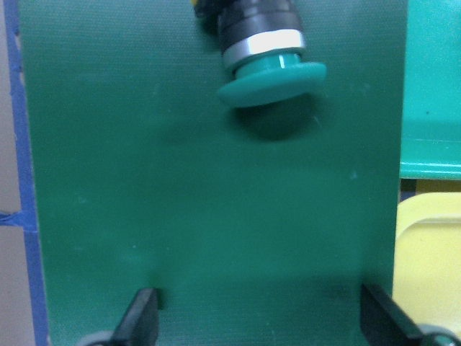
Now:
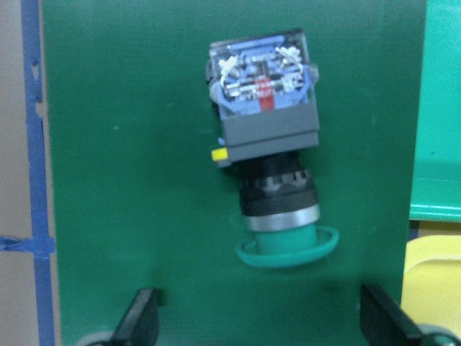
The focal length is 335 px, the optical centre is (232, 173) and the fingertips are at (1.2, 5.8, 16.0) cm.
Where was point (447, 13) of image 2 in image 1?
out of view
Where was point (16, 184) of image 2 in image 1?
[3, 157]
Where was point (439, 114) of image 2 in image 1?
[432, 73]
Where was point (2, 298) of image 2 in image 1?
out of view
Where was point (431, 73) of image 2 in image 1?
[421, 30]
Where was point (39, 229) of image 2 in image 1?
[27, 202]
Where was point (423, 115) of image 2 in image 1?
[415, 74]
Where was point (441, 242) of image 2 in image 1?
[439, 200]
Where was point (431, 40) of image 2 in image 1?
out of view
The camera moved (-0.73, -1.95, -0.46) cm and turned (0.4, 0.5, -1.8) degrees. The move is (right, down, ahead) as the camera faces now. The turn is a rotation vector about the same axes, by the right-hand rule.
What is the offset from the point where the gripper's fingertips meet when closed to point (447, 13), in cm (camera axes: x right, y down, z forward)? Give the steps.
In image 1: out of view, so can't triangulate
Depth by eye ≈ 20.1 cm
Right of the camera ≈ 13.1 cm
Down from the camera ≈ -9.7 cm
From the fingertips = (right, down, depth) - fingertips = (13.1, -9.7, 20.1) - (1.2, 5.8, 16.0) = (11.9, -15.5, 4.1) cm
Is that point where the fingertips would close? no
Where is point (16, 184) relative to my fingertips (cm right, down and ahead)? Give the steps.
In image 1: (3, 157)
Lens distortion: small
Without the rotation = (3, 157) rotated by (-0.4, -0.5, 1.8) degrees = (-1, 152)
Disparity in y = 152 - 184 = -32 px
Pixels from centre = 152 - 173 = -21 px
Depth = (focal length * move down - pixels from centre * move ahead) / disparity = (335 * (-1.95) - (-21) * (-0.46)) / (-32) = (-653.25 - 9.66) / (-32) = -662.91 / (-32) = 20.7 cm
Right of the camera = (x - centre x) * depth / focal length = (16 - 232) * 20.7 / 335 = -13.3 cm
Down from the camera = (y - centre y) * depth / focal length = (184 - 173) * 20.7 / 335 = 0.7 cm
From the fingertips = (right, down, depth) - fingertips = (-13.3, 0.7, 20.7) - (1.2, 5.8, 16.0) = (-14.5, -5.1, 4.7) cm
Is that point where the fingertips would close? no
